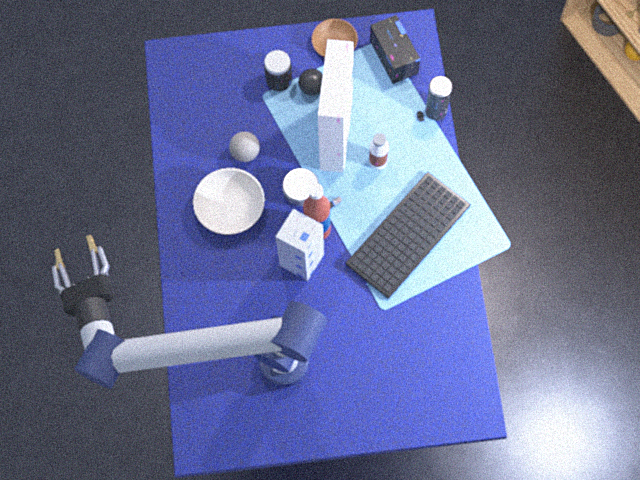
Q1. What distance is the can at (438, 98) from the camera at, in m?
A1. 2.63 metres

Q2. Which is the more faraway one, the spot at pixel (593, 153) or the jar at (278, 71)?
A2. the spot at pixel (593, 153)

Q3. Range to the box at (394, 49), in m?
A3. 2.73 metres

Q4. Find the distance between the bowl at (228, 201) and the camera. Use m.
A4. 2.68 metres

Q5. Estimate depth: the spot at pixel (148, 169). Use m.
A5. 3.58 metres

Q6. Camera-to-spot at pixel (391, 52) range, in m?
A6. 2.72 metres

